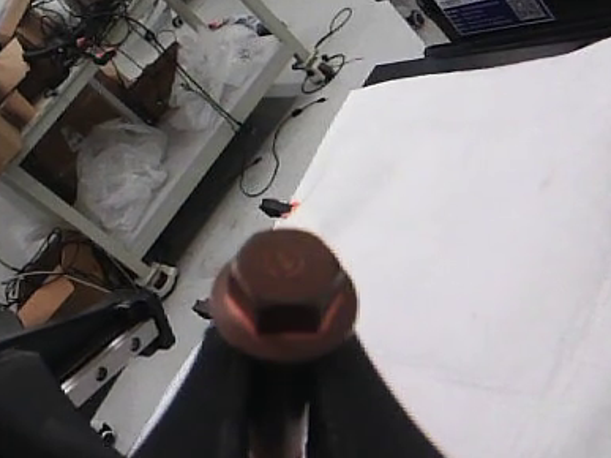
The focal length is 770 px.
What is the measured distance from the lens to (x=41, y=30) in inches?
95.73

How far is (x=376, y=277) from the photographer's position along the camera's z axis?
0.65 meters

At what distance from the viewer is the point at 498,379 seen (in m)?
0.50

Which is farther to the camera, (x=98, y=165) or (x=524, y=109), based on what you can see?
(x=98, y=165)

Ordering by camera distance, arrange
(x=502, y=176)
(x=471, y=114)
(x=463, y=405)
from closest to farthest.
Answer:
(x=463, y=405) → (x=502, y=176) → (x=471, y=114)

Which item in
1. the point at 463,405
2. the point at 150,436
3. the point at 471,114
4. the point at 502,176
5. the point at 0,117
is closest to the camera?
the point at 150,436

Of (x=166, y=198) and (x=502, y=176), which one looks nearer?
(x=502, y=176)

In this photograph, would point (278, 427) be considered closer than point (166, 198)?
Yes

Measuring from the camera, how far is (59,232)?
101.68 inches

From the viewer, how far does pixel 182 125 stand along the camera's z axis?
2763 mm

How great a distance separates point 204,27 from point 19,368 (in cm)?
293.3

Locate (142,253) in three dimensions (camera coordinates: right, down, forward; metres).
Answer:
(-0.534, 0.080, 2.519)

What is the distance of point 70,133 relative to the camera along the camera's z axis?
2.89 meters

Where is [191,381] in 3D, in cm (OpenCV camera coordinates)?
(-1.5, 2.0, 10.1)

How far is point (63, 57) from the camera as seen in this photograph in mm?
2365

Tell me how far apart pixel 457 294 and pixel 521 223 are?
7.0 centimetres

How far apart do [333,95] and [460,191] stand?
1.97 metres

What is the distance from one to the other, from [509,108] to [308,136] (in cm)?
186.3

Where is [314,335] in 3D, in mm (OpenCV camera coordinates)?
(1, 14, 100)

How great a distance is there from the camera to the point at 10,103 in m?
2.28

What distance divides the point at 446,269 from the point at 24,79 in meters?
2.07

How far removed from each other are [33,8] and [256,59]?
0.76 m

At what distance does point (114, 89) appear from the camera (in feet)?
9.66
